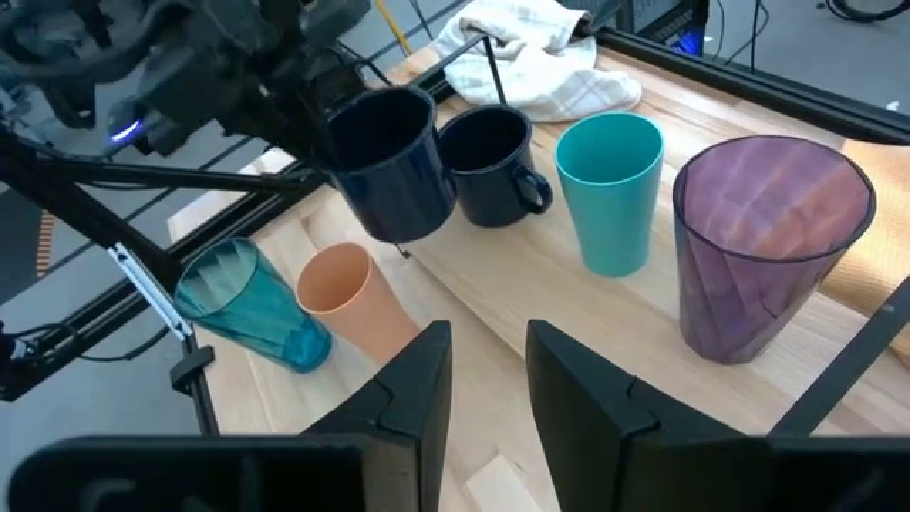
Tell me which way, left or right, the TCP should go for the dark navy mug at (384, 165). left
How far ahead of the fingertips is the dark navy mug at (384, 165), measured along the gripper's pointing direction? 23.0 centimeters
